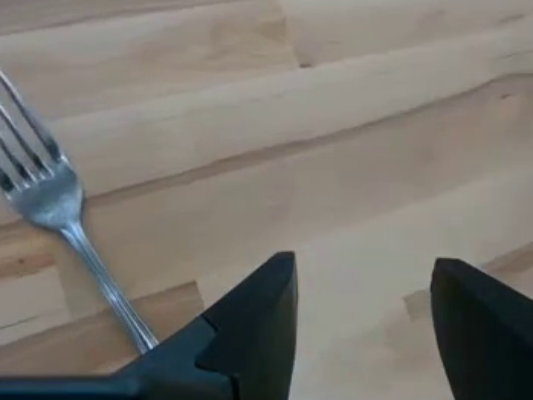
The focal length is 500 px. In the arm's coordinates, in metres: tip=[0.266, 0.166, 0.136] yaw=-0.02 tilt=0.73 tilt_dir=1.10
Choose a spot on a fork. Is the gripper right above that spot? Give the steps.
Fork: at (49, 206)
Where the gripper would land: (238, 311)
Error right in the picture ≈ -0.086 m
Error up in the picture ≈ 0.043 m
Picture right, in the arm's axes = (cos(yaw), sin(yaw)) = (cos(-0.02), sin(-0.02)) = (1.000, -0.020)
Picture up, in the arm's axes = (-sin(yaw), cos(yaw)) = (0.020, 1.000)
Move = error right × picture right + error up × picture up = -0.086 × (1.000, -0.020) + 0.043 × (0.020, 1.000) = (-0.085, 0.045) m
New position = tip + move = (0.266, 0.166) + (-0.085, 0.045) = (0.181, 0.211) m
Distance to move = √((-0.085)² + 0.045²) = 0.096 m
Lined up (within 0.02 m)? 0.096 ≥ 0.02, so no
